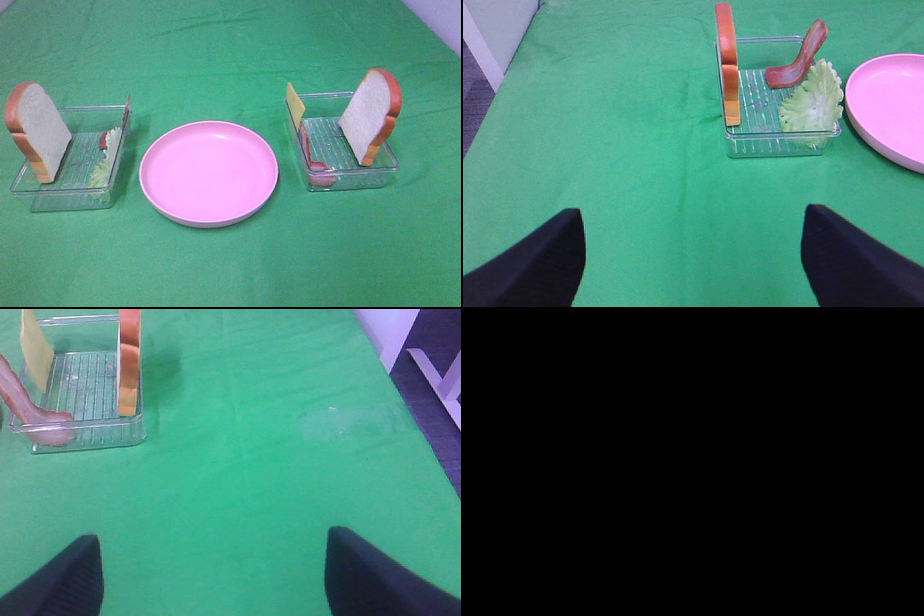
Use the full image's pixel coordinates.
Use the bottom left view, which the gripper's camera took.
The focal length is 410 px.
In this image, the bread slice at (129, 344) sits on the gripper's left.
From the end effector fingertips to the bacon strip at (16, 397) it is 366 mm.
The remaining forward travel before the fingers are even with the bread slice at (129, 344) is 316 mm.
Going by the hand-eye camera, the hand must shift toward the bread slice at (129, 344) up.
